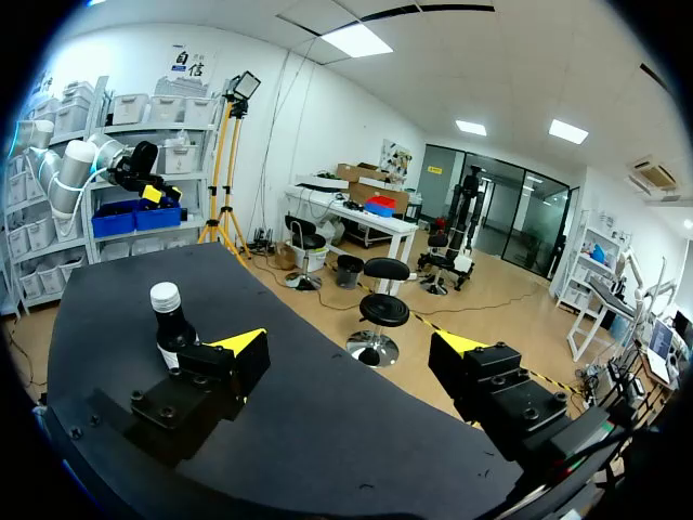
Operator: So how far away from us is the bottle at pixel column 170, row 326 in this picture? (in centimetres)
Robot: 21.1 centimetres
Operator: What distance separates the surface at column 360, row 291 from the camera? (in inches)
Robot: 87.3 inches
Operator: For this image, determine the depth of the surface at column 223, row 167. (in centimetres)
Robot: 189.9 centimetres
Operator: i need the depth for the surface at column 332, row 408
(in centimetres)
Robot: 30.9 centimetres
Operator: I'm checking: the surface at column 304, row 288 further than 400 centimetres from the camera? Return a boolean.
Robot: False
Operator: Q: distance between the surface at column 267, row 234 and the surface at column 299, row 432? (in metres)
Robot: 2.752 metres
